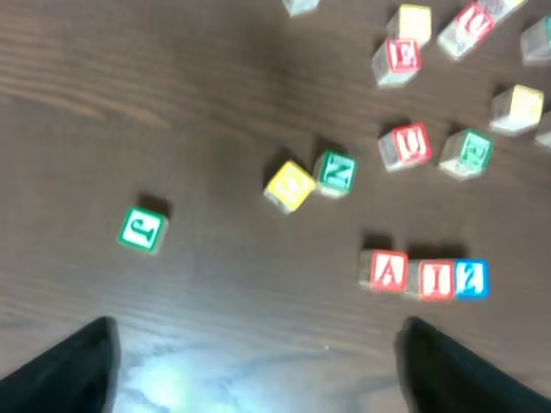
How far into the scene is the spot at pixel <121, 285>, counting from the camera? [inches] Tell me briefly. Measured from the camera, the spot at pixel <121, 285> is 12.1 inches away.
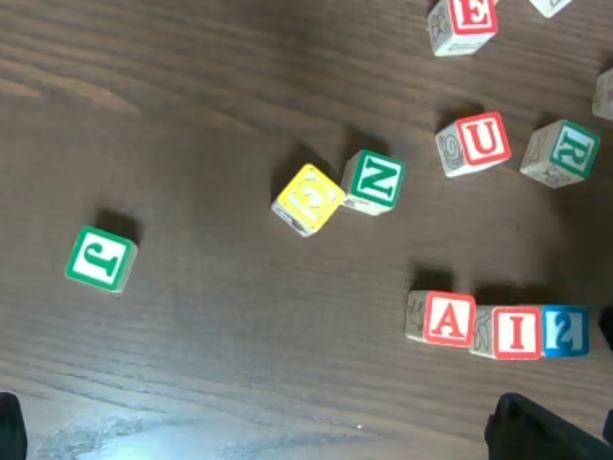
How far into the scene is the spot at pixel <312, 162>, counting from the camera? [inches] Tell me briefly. Measured from the camera, the spot at pixel <312, 162> is 13.5 inches away.
